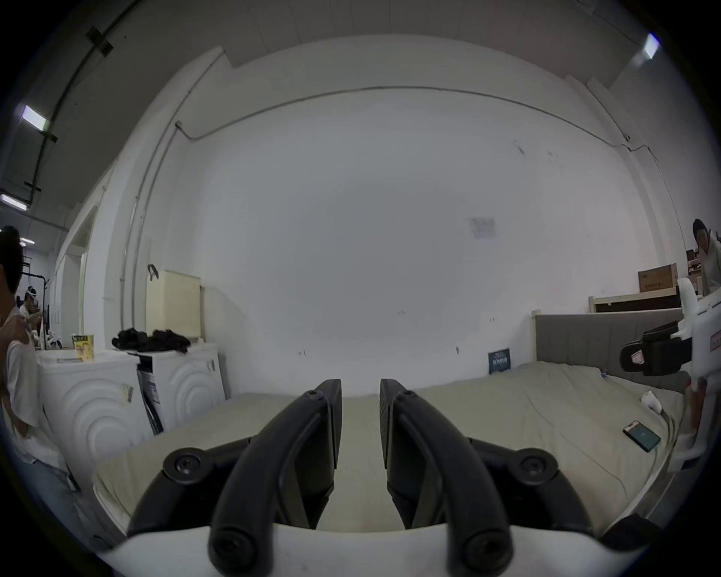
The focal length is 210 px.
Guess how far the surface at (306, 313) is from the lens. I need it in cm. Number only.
135

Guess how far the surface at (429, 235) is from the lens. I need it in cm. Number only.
134

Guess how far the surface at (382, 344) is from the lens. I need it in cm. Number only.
129

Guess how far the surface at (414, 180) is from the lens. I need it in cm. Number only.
139

